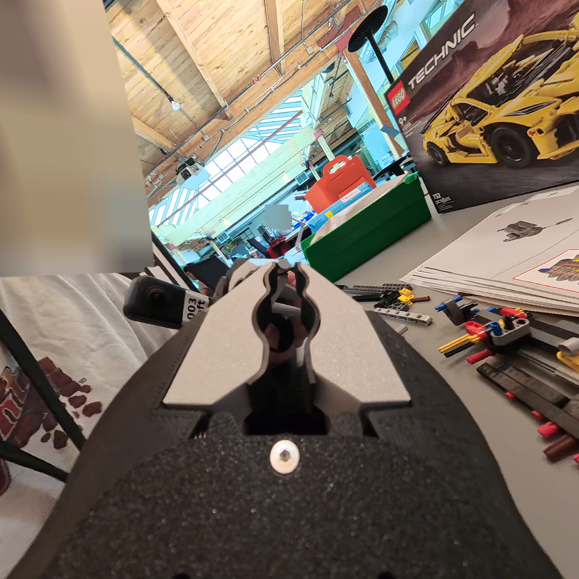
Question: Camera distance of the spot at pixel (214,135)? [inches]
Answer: It's 183.8 in away.

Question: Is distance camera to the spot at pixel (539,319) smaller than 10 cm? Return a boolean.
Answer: false

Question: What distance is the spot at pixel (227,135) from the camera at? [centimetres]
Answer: The depth is 476.4 cm.

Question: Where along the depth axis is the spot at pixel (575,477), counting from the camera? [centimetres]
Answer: Somewhere near 10.9 cm.

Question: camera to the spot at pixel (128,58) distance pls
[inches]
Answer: Around 109.0 in.

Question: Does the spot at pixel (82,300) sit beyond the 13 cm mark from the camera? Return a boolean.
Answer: true

